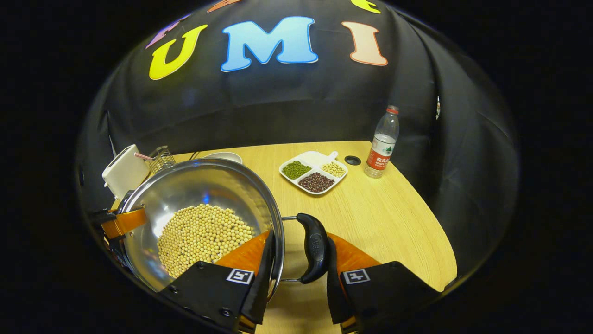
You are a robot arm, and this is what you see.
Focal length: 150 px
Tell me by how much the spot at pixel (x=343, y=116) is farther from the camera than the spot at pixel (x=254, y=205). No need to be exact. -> 349 mm
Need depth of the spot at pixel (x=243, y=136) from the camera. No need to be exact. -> 558 mm
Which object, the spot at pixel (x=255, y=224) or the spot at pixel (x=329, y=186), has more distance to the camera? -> the spot at pixel (x=329, y=186)
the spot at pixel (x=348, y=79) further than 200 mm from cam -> yes
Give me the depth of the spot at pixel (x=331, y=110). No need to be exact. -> 513 mm
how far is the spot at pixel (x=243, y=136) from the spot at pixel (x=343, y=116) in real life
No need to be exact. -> 406 mm
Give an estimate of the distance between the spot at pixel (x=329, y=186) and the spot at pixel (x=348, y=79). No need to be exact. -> 447 mm
